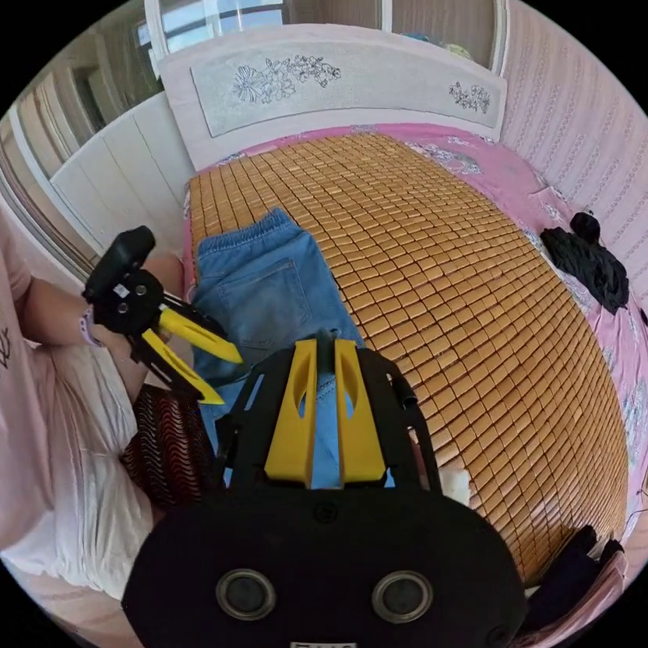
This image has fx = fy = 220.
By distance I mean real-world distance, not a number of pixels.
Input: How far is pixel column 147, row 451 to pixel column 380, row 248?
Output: 0.627 m
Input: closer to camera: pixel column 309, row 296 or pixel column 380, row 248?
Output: Pixel column 309, row 296
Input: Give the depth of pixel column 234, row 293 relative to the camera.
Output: 0.342 m
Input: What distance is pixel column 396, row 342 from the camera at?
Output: 0.318 m
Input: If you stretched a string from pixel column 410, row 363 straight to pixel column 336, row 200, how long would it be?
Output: 0.413 m
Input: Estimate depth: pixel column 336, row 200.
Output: 0.487 m
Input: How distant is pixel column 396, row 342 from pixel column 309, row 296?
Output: 0.151 m
